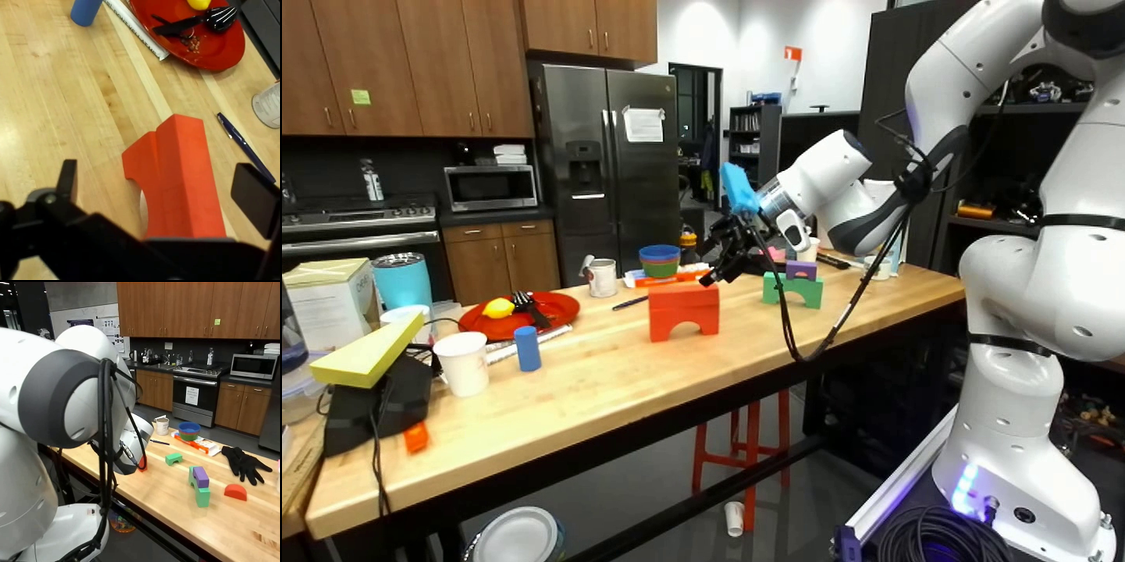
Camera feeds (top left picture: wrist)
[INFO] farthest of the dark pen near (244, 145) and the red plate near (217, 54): the red plate
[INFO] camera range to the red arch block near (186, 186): 27 centimeters
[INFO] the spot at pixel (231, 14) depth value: 62 centimeters
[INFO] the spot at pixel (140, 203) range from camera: 36 centimeters
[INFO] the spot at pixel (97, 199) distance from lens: 34 centimeters
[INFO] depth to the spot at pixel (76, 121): 38 centimeters
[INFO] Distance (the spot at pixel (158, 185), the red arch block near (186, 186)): 4 centimeters
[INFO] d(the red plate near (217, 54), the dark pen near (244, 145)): 20 centimeters
